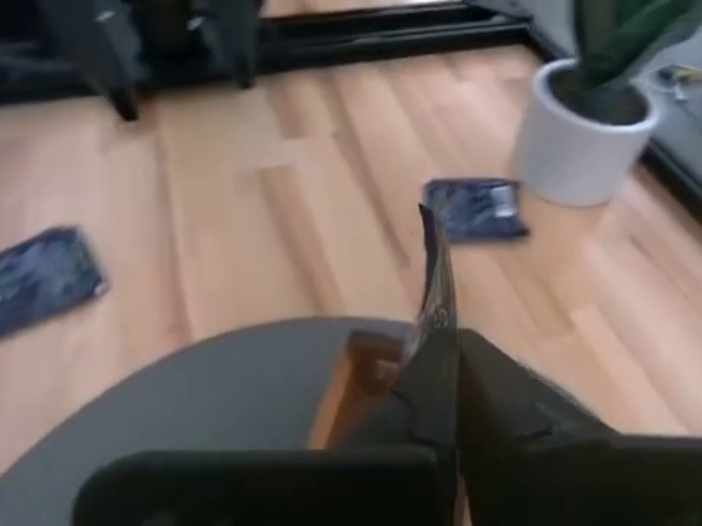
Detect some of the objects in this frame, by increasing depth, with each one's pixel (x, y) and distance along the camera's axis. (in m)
1. white plant pot: [565, 157]; 0.351 m
2. dark blue packet: [469, 209]; 0.358 m

